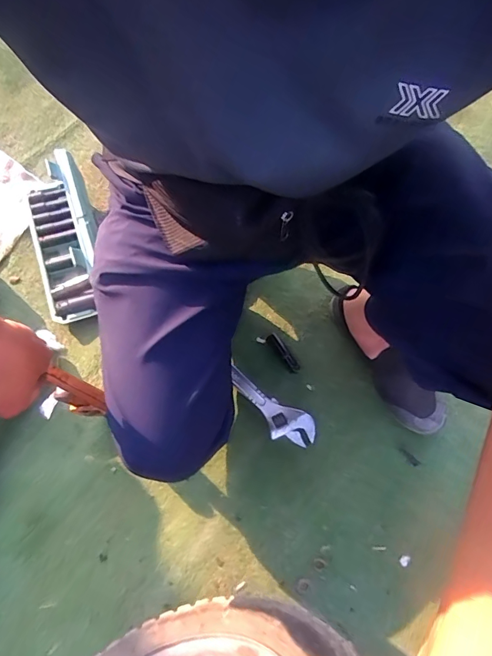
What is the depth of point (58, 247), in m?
0.729
